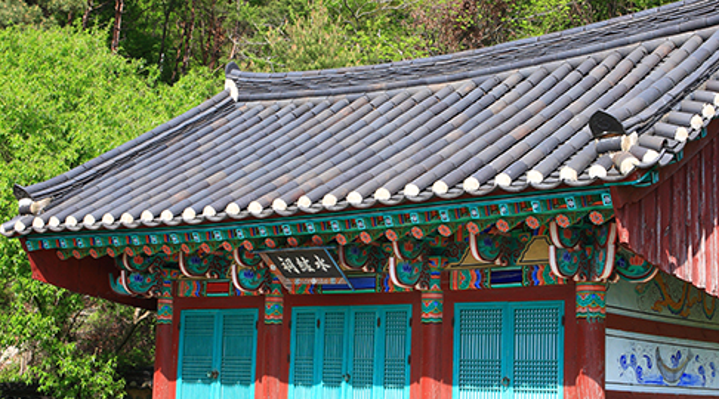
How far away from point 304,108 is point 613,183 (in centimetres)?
688

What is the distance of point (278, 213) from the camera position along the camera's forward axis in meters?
9.60

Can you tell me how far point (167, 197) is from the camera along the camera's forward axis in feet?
37.8

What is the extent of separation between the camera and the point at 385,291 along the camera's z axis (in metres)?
10.7

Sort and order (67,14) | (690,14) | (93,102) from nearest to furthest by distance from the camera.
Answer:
(690,14) < (93,102) < (67,14)

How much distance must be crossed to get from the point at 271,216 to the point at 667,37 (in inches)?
188

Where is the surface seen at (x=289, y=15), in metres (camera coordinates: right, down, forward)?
(-2.32, -6.16, 33.93)

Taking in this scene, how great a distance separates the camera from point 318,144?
12005 millimetres

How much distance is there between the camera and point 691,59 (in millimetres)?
9643

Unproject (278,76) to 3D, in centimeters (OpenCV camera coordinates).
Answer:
(-115, -177, 1454)

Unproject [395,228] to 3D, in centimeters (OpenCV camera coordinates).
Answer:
(34, 27, 932)

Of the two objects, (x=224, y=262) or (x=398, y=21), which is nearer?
(x=224, y=262)

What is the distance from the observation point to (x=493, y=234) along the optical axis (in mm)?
9575

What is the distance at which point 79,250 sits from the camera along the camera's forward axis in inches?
471

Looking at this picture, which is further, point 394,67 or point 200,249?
point 394,67

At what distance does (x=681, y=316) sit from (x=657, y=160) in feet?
11.5

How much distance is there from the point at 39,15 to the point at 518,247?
22.4 meters

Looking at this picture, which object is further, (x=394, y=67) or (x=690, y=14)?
(x=394, y=67)

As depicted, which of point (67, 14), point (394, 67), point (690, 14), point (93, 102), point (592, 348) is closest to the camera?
point (592, 348)

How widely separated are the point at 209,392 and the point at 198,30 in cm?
2753

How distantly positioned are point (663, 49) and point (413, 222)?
367 cm

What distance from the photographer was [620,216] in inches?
312

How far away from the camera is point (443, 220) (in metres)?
8.75
